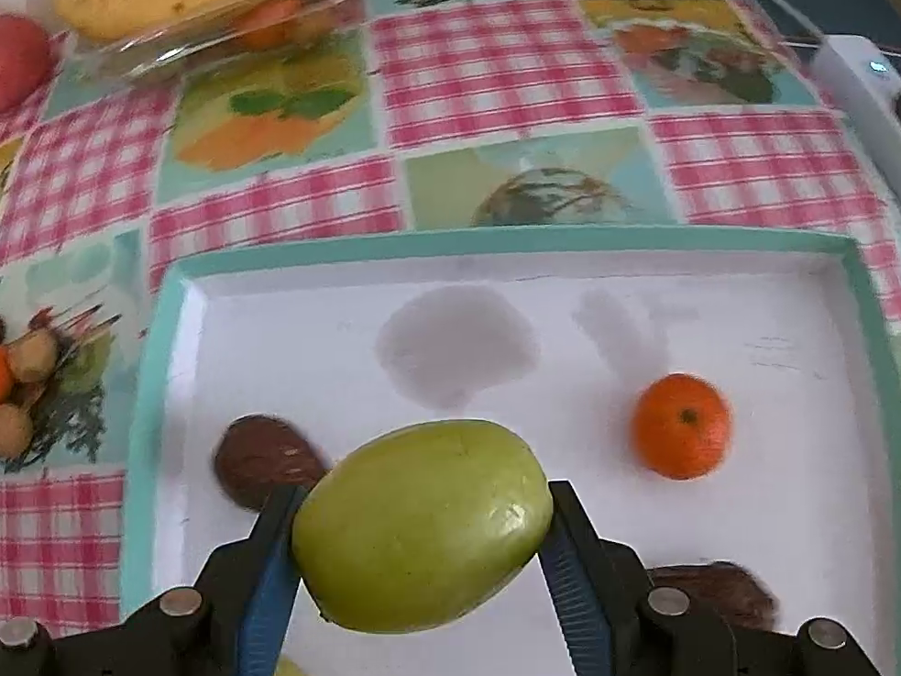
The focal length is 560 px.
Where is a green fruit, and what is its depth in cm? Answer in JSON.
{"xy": [427, 516], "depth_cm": 9.6}
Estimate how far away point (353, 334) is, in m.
0.225
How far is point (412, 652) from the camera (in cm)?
17.9
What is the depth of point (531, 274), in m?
0.223
